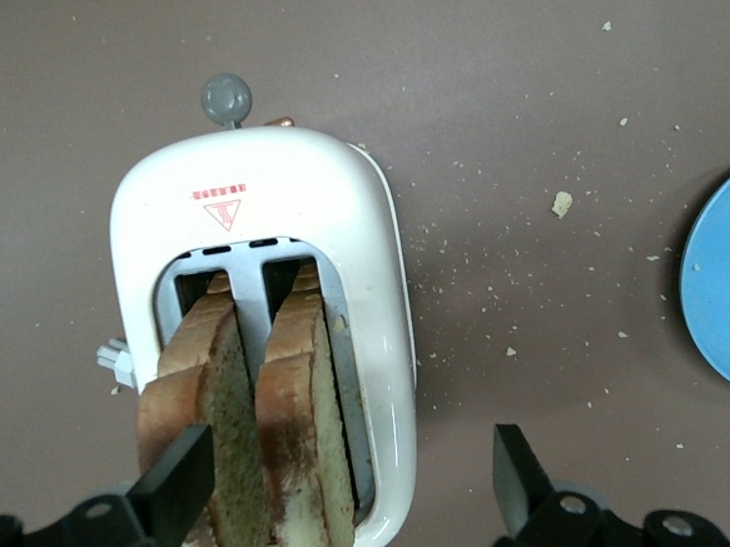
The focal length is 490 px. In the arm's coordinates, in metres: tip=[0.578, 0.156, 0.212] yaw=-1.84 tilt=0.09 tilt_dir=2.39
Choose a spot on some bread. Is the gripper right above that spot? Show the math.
Bread: pixel (303, 458)
Going straight down, the gripper lands at: (367, 367)
Gap right in the picture ≈ -0.015 m
Gap up in the picture ≈ -0.002 m
Picture right, in the arm's axes = (cos(yaw), sin(yaw)) = (cos(-1.84), sin(-1.84)) = (-0.266, -0.964)
Picture up, in the arm's axes = (-sin(yaw), cos(yaw)) = (0.964, -0.266)
Move = gap right · picture right + gap up · picture up = -0.015 · (-0.266, -0.964) + (-0.002) · (0.964, -0.266) = (0.002, 0.015) m
Goal = tip + move = (0.578, 0.156) + (0.002, 0.015) = (0.580, 0.171) m
Distance to move = √(0.002² + 0.015²) = 0.015 m
Lined up (within 0.02 m)? 0.015 < 0.02, so yes
